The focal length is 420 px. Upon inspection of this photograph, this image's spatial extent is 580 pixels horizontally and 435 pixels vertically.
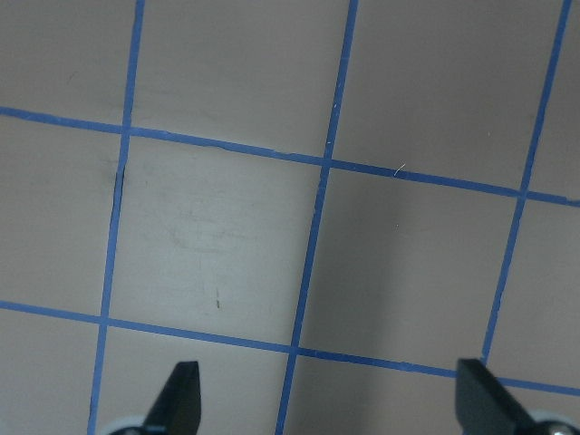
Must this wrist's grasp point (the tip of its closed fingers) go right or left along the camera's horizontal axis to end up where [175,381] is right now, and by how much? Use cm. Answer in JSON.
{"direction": "left", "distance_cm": 4.8}

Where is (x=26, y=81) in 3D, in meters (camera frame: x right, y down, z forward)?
(-0.314, -0.160, 0.491)

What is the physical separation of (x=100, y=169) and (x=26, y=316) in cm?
21.2

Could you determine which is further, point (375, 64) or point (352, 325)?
point (352, 325)

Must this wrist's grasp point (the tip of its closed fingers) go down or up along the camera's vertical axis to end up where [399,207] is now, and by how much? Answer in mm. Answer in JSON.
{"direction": "up", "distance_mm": 69}

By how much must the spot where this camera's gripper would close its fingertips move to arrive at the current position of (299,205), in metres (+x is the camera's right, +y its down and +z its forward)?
(-0.005, -0.072, 0.350)

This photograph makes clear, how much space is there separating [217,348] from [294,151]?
26.5 cm

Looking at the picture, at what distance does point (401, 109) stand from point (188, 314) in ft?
1.188

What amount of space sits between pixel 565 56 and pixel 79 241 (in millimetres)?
623

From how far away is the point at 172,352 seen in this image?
0.532 m

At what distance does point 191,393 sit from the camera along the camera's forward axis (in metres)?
0.134

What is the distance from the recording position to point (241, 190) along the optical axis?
50.8 cm

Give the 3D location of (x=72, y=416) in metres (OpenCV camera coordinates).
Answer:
(-0.287, 0.260, 0.542)

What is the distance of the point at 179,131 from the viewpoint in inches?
19.63

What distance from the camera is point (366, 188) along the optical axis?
20.00 inches

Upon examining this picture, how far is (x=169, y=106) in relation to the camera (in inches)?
19.49

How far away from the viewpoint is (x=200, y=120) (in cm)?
49.7

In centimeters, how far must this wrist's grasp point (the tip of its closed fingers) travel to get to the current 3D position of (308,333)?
38.0

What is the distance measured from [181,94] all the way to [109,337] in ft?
1.034

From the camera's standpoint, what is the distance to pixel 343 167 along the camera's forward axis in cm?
50.5

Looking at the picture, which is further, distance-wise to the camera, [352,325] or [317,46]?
[352,325]

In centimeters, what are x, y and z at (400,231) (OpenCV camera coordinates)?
(13.0, 1.8, 51.4)

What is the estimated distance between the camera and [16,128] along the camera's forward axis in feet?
1.631

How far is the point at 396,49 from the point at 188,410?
0.465 meters
